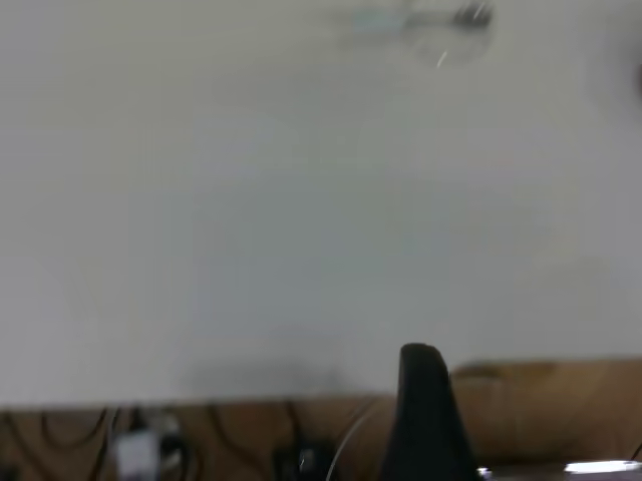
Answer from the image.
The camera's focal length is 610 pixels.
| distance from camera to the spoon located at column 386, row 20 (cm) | 57 |
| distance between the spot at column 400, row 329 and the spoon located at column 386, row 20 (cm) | 28 |
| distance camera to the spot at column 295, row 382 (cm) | 51 |
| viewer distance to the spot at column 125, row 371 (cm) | 51 |
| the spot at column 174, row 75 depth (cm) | 55 |
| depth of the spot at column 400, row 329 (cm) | 52 |
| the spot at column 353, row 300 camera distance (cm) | 53 |
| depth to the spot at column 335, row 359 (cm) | 52 |
